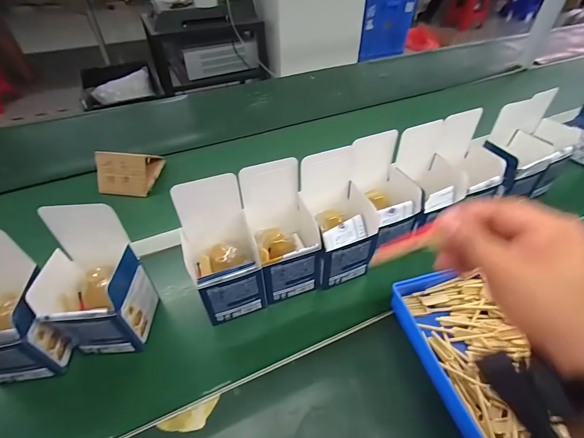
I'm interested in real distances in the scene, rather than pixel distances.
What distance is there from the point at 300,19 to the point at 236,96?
1.423 meters

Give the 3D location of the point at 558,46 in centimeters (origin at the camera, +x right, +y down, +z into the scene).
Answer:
(111.6, -72.2, 129.6)

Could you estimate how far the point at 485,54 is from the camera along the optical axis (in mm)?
1111

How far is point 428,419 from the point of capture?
0.333 meters

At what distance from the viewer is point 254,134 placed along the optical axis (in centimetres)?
84.3

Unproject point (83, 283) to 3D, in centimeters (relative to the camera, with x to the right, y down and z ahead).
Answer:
(-25.9, 7.9, 38.5)

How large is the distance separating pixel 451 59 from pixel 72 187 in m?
1.406

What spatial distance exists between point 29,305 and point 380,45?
2.576 m

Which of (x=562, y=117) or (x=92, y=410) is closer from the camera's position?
(x=92, y=410)

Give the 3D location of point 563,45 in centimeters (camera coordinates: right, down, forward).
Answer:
(112.4, -71.8, 128.3)

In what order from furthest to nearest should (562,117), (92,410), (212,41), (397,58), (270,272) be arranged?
(212,41) → (397,58) → (562,117) → (92,410) → (270,272)

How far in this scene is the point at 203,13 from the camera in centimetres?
182.7

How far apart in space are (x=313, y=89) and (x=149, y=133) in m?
0.503

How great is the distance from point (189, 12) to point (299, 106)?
1.407 metres

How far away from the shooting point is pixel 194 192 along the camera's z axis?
15.62 inches

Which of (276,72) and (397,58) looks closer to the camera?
(397,58)

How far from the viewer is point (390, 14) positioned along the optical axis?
218.2 centimetres

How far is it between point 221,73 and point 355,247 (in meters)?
2.008

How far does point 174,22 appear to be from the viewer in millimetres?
1812

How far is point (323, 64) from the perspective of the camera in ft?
7.395

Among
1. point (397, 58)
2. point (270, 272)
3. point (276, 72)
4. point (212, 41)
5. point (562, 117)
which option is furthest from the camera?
point (276, 72)

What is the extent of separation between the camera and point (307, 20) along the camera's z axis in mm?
2027

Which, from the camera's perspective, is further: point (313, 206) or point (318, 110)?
point (318, 110)
